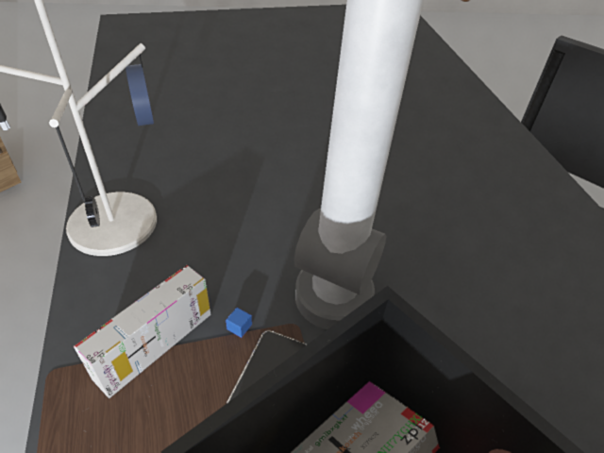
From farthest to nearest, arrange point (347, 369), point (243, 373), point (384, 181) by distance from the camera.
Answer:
point (384, 181)
point (243, 373)
point (347, 369)

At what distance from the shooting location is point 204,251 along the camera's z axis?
0.82 m

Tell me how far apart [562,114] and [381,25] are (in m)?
1.04

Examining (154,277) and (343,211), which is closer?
(343,211)

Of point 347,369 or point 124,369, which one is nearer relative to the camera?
point 347,369

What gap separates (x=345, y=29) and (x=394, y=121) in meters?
0.11

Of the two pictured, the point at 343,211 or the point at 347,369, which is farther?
the point at 343,211

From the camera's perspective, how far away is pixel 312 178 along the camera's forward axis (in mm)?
962

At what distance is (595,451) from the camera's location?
610 mm

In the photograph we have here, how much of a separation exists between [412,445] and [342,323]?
13.4cm

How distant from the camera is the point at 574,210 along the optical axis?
928 millimetres

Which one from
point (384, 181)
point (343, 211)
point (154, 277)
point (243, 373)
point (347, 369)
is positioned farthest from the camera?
point (384, 181)

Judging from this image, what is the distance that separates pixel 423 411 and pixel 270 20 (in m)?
1.29

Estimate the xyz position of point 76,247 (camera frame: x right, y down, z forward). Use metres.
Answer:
(-0.372, 0.035, 0.801)

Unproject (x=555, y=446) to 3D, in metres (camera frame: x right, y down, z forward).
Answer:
(0.207, 0.180, 0.395)

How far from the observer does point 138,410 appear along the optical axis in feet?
2.04

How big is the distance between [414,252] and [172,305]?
0.42 m

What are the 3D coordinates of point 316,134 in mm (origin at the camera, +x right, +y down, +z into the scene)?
(32, -203, 1070)

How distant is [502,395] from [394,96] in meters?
0.30

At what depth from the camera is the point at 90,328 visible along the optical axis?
702 millimetres

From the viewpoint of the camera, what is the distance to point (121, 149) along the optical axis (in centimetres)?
100.2

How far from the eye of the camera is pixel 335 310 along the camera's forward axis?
2.302 feet

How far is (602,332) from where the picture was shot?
73.6 cm
